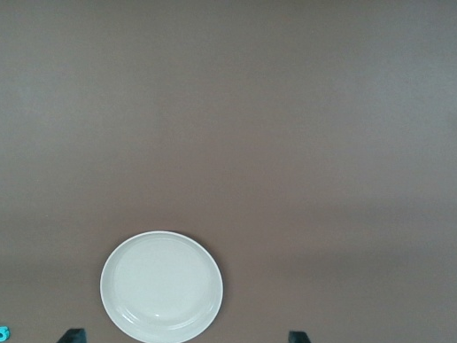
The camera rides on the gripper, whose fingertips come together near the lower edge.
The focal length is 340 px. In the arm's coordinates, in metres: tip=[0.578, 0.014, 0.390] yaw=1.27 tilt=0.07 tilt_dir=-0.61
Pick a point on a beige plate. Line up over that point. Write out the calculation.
Beige plate: pixel (161, 287)
Where the gripper would land: (208, 207)
Error right in the image ~ -0.081 m
Error up in the image ~ -0.134 m
Image right, in the arm's axes = (cos(yaw), sin(yaw)) = (cos(1.27), sin(1.27)) = (0.296, 0.955)
Image up, in the arm's axes = (-sin(yaw), cos(yaw)) = (-0.955, 0.296)
Move = error right * image right + error up * image up = -0.081 * (0.296, 0.955) + (-0.134) * (-0.955, 0.296) = (0.104, -0.117) m
Goal = tip + move = (0.578, 0.014) + (0.104, -0.117) = (0.682, -0.103) m
Distance to move = sqrt(0.104**2 + (-0.117)**2) = 0.157 m
Lined up before moving (within 0.02 m)? 0.157 >= 0.02, so no
